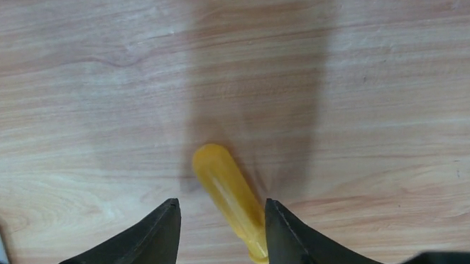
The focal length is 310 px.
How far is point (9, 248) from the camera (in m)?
0.205
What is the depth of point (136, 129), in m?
0.137
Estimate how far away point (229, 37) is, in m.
0.109
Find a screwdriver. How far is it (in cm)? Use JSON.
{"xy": [216, 169], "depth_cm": 13.6}
